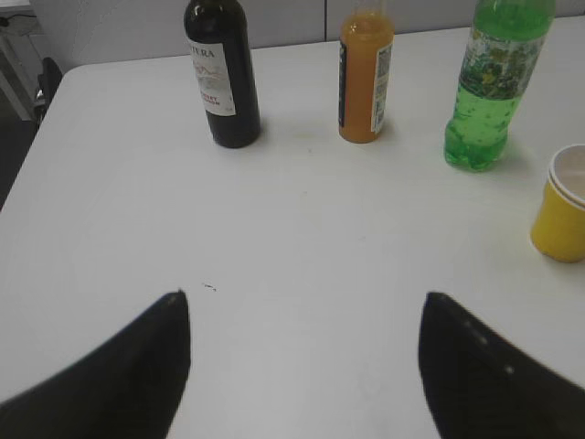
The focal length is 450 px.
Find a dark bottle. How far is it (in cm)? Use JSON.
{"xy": [216, 27], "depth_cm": 41.8}
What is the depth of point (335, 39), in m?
0.676
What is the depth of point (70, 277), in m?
0.412
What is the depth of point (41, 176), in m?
0.502
